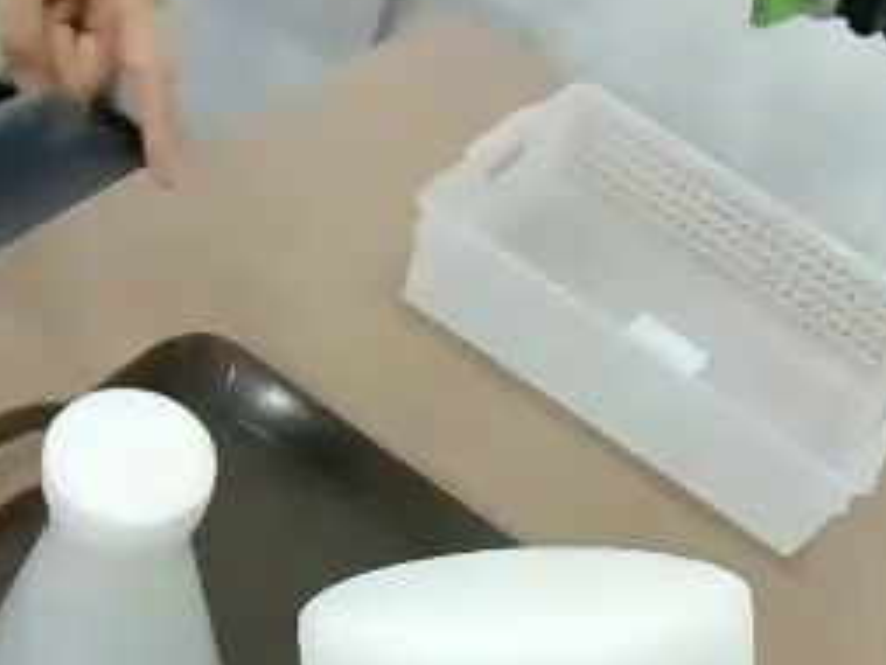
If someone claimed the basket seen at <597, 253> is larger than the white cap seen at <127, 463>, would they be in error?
no
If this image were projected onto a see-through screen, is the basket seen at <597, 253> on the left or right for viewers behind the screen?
left
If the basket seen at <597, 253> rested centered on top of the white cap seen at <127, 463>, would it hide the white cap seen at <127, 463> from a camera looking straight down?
yes
